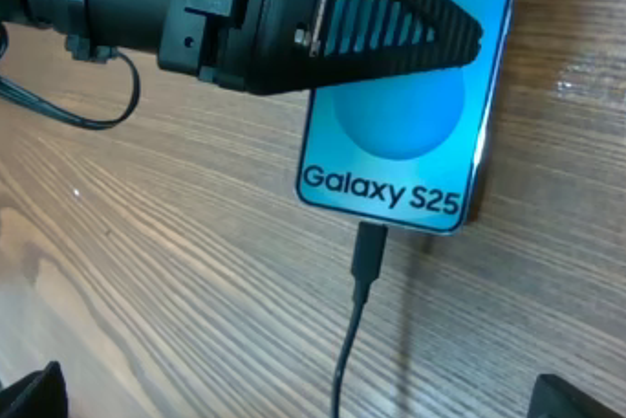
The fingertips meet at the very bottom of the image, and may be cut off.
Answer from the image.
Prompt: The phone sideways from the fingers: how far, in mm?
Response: 38 mm to the right

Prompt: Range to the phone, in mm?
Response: 234 mm

